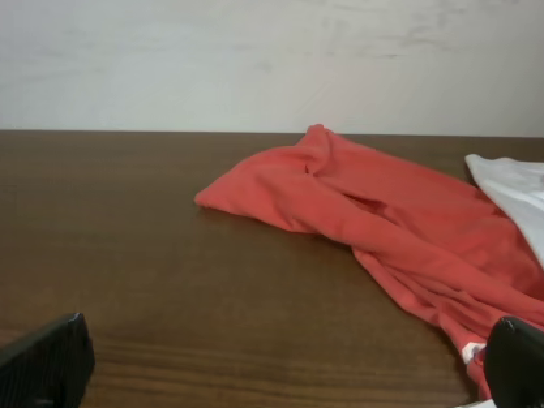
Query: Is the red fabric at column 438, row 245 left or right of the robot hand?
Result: Right!
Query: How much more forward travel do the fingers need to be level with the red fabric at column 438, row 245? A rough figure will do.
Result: Around 10in to go.
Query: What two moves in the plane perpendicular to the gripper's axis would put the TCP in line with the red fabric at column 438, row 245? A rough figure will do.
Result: The gripper should go 5in to the right and 5in down.
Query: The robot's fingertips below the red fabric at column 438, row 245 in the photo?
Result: Yes.
